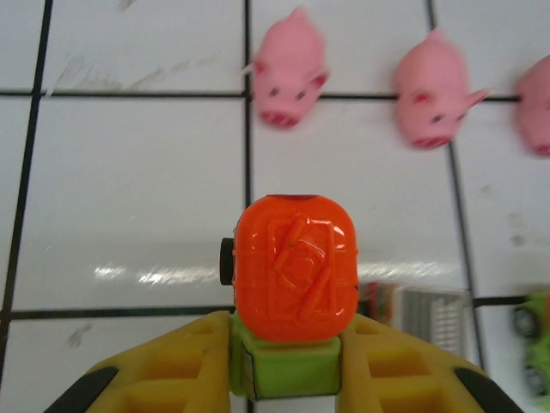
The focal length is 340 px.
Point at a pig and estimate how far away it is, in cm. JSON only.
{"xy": [430, 77], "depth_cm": 14.6}
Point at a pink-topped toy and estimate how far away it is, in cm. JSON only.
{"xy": [290, 73], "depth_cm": 14.2}
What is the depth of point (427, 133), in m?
0.151
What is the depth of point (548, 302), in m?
0.137
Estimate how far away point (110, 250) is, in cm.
14.6
